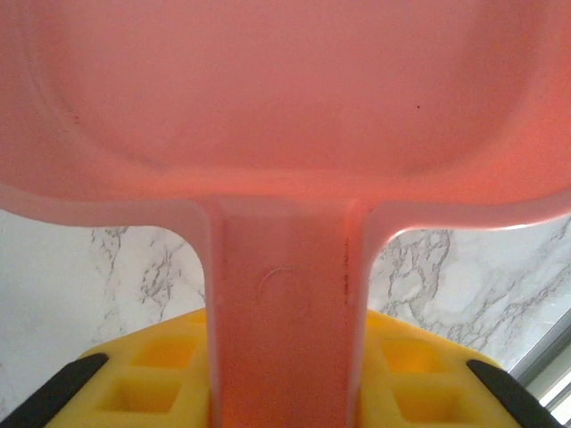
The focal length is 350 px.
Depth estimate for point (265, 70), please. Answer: 89 mm
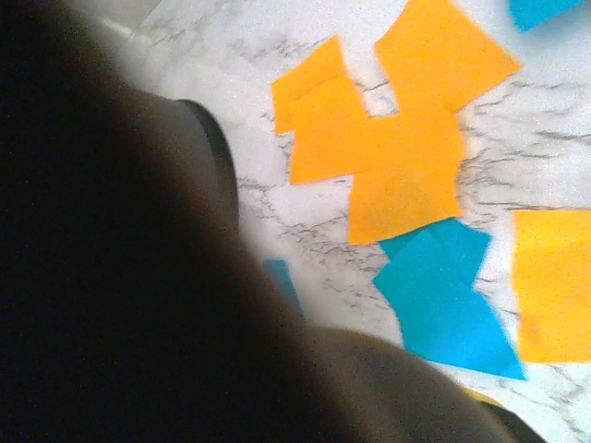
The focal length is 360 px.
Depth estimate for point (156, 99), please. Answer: 283 mm
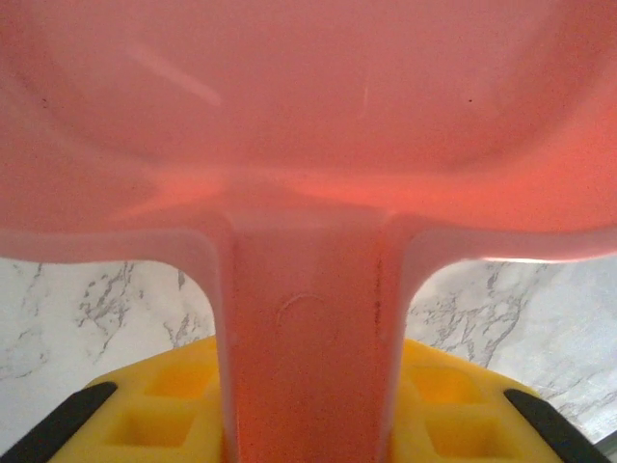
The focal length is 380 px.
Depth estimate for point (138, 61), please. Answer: 77 mm
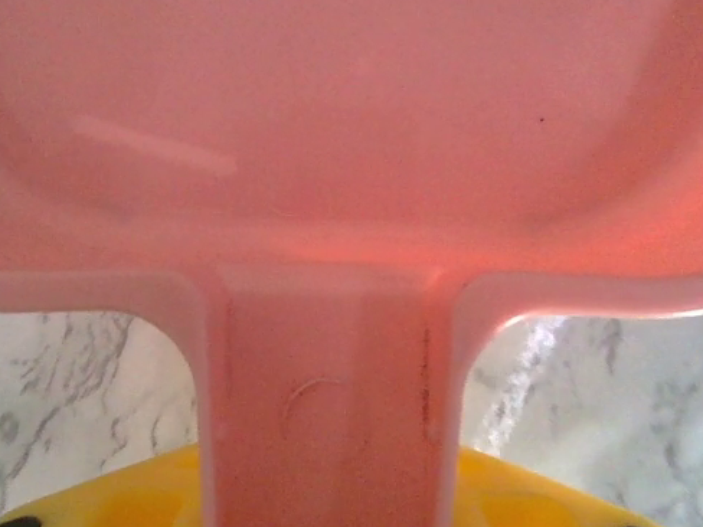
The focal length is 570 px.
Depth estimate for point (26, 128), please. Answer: 89 mm
